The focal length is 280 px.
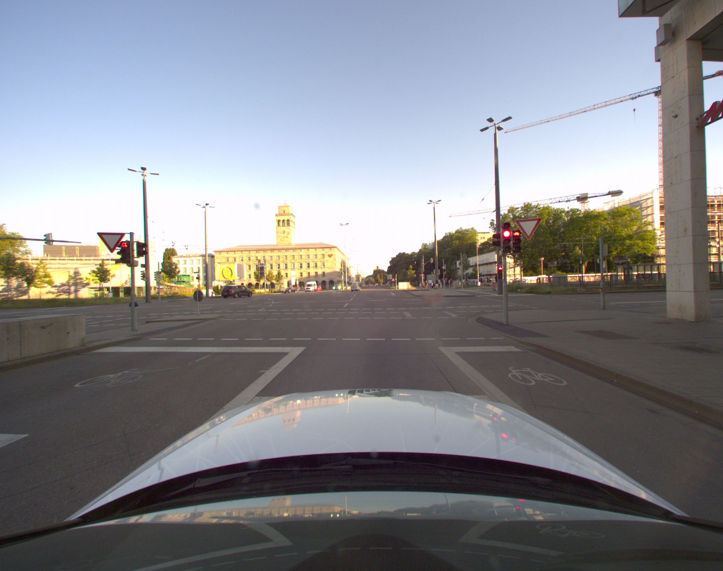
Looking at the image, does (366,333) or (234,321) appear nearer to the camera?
(366,333)

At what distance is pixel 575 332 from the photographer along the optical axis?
779 centimetres

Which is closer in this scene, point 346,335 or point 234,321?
point 346,335

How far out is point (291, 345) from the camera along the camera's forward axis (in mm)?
7133

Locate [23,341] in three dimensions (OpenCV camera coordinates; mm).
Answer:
(-6763, 1113, 5677)

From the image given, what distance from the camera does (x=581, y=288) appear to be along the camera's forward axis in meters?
23.4

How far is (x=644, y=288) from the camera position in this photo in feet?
76.2

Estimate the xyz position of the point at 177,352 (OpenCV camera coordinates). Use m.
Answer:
(-4.27, 1.54, 6.52)

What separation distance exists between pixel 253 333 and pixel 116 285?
71672mm

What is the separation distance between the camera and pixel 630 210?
60975 millimetres

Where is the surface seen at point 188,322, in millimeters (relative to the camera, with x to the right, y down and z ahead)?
(-7520, 1585, 12232)

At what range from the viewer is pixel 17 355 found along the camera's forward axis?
18.3 feet

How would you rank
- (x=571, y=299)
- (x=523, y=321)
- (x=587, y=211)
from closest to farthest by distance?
(x=523, y=321) → (x=571, y=299) → (x=587, y=211)

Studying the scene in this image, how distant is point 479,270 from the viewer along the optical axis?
69448 mm

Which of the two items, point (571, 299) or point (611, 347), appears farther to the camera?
point (571, 299)

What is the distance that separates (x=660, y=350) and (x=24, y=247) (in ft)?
393

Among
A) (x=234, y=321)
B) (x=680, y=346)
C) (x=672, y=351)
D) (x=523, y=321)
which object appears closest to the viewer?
(x=672, y=351)

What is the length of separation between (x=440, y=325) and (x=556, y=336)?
355 cm

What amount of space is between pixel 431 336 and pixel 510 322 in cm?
391

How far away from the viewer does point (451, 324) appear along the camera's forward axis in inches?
401

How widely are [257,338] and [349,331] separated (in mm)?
2790

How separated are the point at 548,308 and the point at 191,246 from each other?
38474 mm

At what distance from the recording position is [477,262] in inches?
2755
